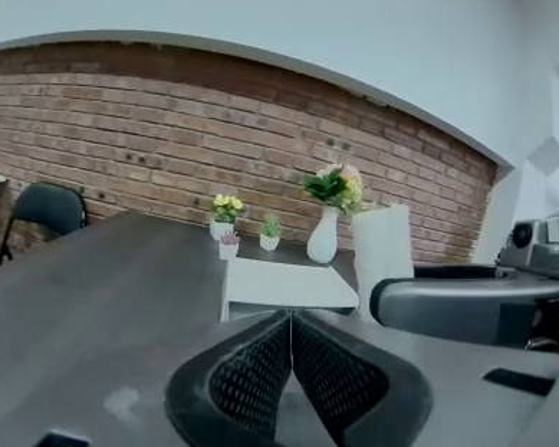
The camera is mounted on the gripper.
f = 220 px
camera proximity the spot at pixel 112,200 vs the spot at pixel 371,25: the spot at pixel 371,25
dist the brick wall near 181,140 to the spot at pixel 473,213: 156.9 cm
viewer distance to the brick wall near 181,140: 75.9 cm
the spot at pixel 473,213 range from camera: 102.0 cm
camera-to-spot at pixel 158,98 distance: 70.5 cm
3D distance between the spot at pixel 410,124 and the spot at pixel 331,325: 107.8 cm
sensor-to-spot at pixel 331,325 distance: 9.0 cm
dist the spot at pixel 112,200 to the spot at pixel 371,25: 125.1 cm
